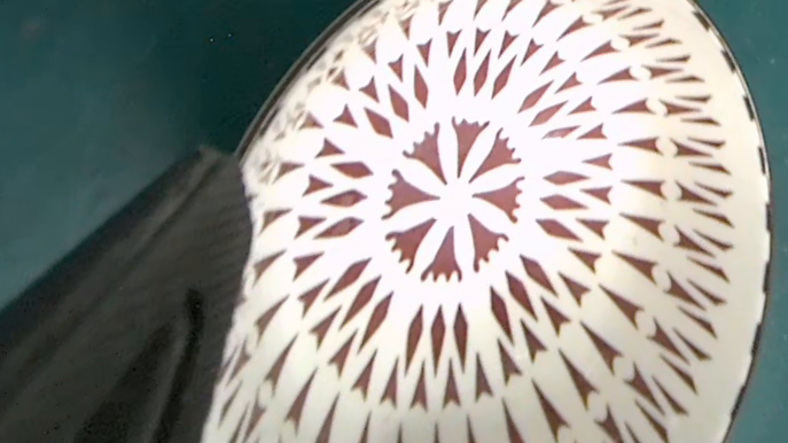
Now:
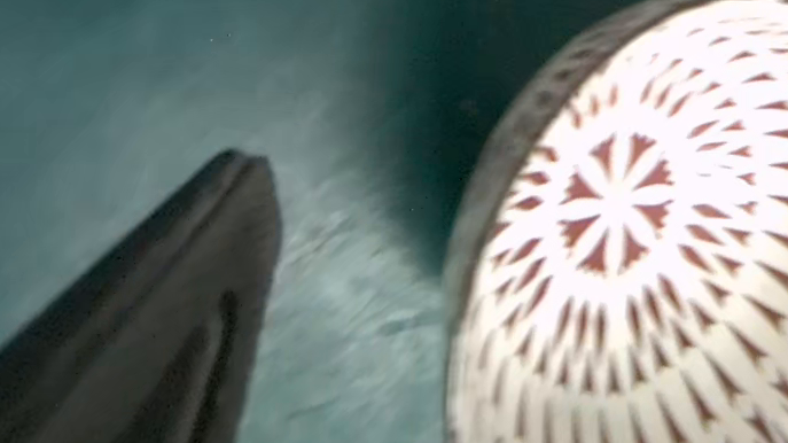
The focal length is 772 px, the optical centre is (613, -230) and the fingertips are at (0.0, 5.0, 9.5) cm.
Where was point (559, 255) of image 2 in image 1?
[395, 270]
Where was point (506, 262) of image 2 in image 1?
[324, 295]
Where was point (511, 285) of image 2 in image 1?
[337, 316]
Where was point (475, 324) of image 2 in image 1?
[274, 374]
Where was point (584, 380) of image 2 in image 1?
[445, 391]
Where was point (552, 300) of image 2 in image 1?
[396, 317]
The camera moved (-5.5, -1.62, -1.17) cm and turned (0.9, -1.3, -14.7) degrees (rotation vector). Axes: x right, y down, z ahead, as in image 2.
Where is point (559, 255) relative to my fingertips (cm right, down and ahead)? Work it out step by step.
Match in image 1: (395, 270)
Lens distortion: small
Corrected for the turn = (395, 270) rotated by (-0.9, 1.3, 14.7) degrees = (290, 213)
Disparity in x = 290 - 559 = -269 px
Pixels from centre = 290 - 613 = -323 px
Depth = (focal length * move right - pixels from centre * move ahead) / disparity = (772 * (-5.5) - (-323) * (-1.17)) / (-269) = (-4246 - 377.91) / (-269) = -4623.91 / (-269) = 17.2 cm
Right of the camera ~ -1.2 cm
Down from the camera ~ 10.1 cm
From the fingertips = (right, down, depth) - fingertips = (-1.2, 10.1, 17.2) - (0.0, 5.0, 9.5) = (-1.2, 5.1, 7.7) cm
Would the fingertips close on that exact spot? no
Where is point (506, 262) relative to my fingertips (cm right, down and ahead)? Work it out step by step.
Match in image 1: (324, 295)
Lens distortion: small
Corrected for the turn = (324, 295) rotated by (-0.9, 1.3, 14.7) degrees = (216, 219)
Disparity in x = 216 - 506 = -290 px
Pixels from centre = 216 - 613 = -397 px
Depth = (focal length * move right - pixels from centre * move ahead) / disparity = (772 * (-5.5) - (-397) * (-1.17)) / (-290) = (-4246 - 464.49) / (-290) = -4710.49 / (-290) = 16.2 cm
Right of the camera ~ -2.3 cm
Down from the camera ~ 9.7 cm
From the fingertips = (right, down, depth) - fingertips = (-2.3, 9.7, 16.2) - (0.0, 5.0, 9.5) = (-2.3, 4.7, 6.7) cm
Would the fingertips close on that exact spot? no
